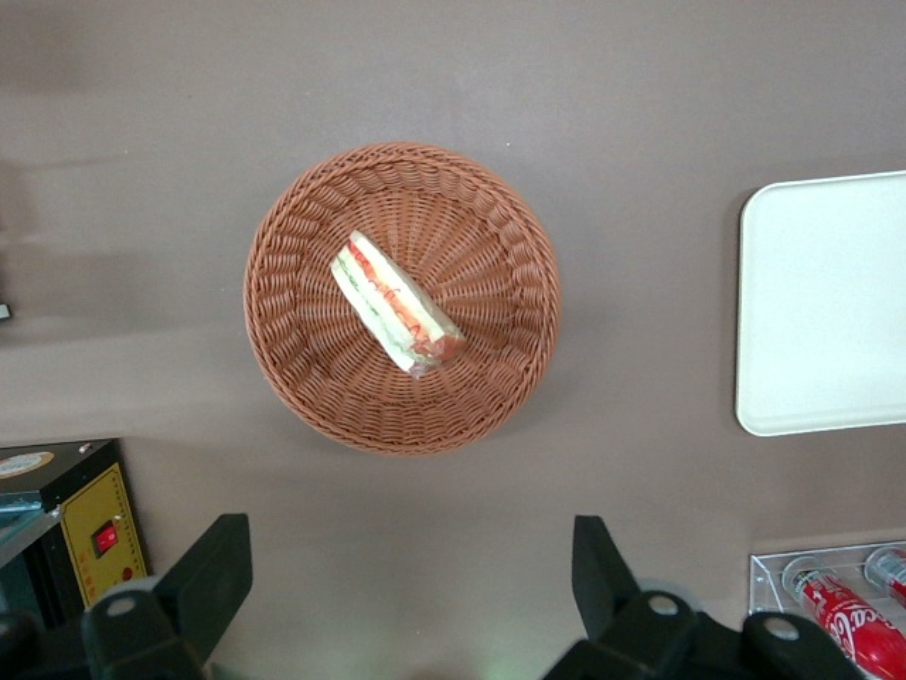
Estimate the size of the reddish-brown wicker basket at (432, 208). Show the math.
Actual size ≈ 28.8 cm
Edges: (245, 299), (559, 299)
Size in the image = 559 − 245 = 314 px
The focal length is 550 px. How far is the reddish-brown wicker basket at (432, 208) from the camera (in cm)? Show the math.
Depth = focal length × actual size / size in the image = 550 × 28.8 / 314 = 50.4 cm
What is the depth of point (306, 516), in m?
0.619
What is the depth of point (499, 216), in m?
0.504
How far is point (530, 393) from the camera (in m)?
0.527
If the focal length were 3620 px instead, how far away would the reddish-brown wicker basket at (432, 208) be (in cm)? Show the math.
Depth = focal length × actual size / size in the image = 3620 × 28.8 / 314 = 332.0 cm
